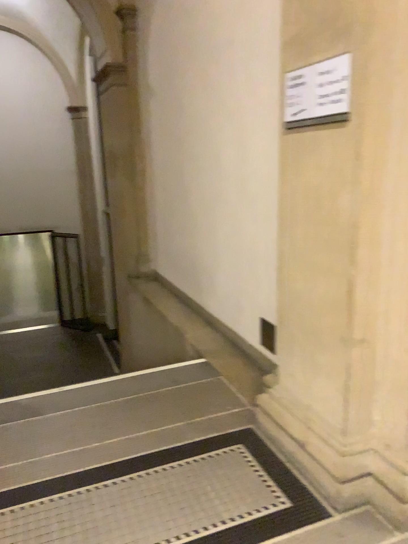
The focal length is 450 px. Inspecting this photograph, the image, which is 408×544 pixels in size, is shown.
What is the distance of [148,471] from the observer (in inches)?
85.7

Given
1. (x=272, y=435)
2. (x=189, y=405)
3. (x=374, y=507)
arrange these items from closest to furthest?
(x=374, y=507) → (x=272, y=435) → (x=189, y=405)

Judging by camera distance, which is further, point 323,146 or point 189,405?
point 189,405

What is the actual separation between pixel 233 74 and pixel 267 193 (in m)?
0.91

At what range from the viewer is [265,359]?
10.3 feet

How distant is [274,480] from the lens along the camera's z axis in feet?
6.84

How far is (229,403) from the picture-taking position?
2.75 m

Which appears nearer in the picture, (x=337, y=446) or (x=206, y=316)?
(x=337, y=446)

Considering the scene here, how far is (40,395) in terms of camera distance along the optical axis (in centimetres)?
288

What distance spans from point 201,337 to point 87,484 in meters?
1.87

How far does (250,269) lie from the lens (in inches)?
126

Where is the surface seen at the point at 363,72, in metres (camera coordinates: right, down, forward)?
(0.57, -0.72, 1.63)

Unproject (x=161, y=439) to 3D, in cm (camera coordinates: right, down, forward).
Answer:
(-23, 91, 242)

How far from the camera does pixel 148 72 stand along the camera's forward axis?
16.4 feet

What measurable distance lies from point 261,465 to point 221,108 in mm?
2422

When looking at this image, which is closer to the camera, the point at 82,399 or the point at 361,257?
the point at 361,257

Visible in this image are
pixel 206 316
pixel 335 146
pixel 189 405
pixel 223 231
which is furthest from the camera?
pixel 206 316

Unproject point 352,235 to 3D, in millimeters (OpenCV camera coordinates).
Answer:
(572, -133, 1750)

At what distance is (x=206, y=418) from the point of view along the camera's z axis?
260cm

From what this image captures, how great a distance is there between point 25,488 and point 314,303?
5.17 feet

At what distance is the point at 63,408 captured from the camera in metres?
2.77

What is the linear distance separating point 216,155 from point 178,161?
0.93 m

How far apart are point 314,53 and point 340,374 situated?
1.32 m
